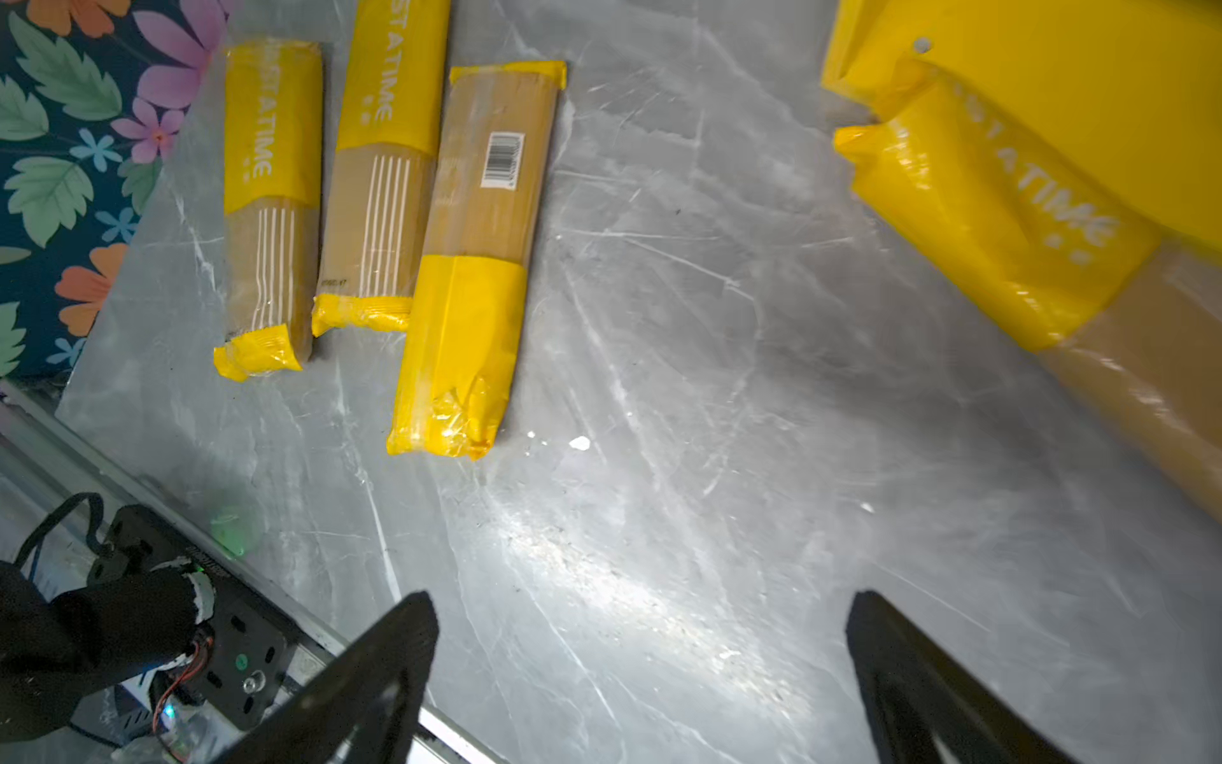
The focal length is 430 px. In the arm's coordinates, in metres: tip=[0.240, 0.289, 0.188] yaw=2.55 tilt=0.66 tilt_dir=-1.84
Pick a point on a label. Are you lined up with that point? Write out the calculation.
Label: pixel (396, 65)
Spot straight below the gripper: (702, 501)
Error right in the image ~ -0.215 m
Error up in the image ~ 0.294 m
Image right, in the arm's axes = (cos(yaw), sin(yaw)) = (cos(2.55), sin(2.55)) = (-0.830, 0.558)
Image up, in the arm's axes = (-sin(yaw), cos(yaw)) = (-0.558, -0.830)
Move = error right * image right + error up * image up = -0.215 * (-0.830, 0.558) + 0.294 * (-0.558, -0.830) = (0.014, -0.364) m
Goal = tip + move = (0.240, 0.289) + (0.014, -0.364) = (0.254, -0.075) m
Distance to move = sqrt(0.014**2 + (-0.364)**2) = 0.364 m
Lined up (within 0.02 m)? 0.364 >= 0.02, so no
